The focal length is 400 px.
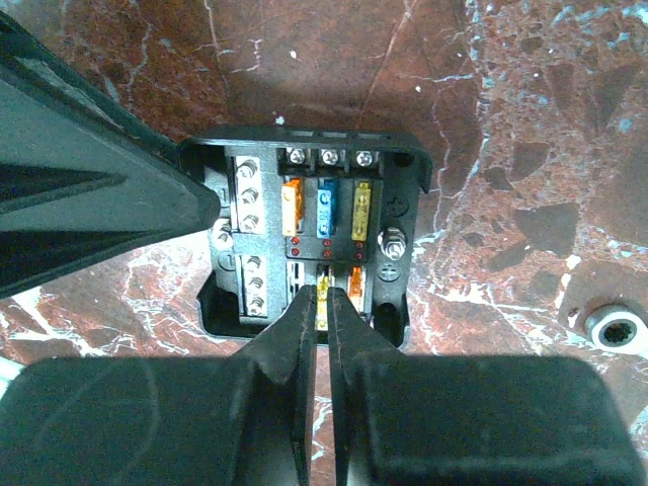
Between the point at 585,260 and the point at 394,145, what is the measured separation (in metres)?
0.108

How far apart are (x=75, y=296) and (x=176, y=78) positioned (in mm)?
130

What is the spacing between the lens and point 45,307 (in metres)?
0.215

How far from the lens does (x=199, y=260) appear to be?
0.192 metres

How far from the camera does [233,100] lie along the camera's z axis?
158 mm

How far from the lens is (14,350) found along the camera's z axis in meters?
0.232

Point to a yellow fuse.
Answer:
(322,280)

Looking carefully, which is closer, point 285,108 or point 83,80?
point 83,80

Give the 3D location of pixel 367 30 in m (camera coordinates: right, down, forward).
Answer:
(0.015, -0.078, 0.142)

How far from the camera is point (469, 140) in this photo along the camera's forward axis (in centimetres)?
15.5

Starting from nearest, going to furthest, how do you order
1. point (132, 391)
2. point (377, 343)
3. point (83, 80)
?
point (132, 391) → point (377, 343) → point (83, 80)

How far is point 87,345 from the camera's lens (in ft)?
0.736

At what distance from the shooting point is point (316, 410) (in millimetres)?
228

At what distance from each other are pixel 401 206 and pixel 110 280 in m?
0.151

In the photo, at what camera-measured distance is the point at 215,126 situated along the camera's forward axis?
0.163m

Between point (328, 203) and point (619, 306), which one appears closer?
point (328, 203)

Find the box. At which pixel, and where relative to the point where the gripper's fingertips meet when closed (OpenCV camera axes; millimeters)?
(390,294), offset (33, 3, 23)

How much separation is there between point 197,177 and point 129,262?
3.09 inches

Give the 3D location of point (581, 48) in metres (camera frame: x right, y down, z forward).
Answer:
(0.089, -0.070, 0.138)
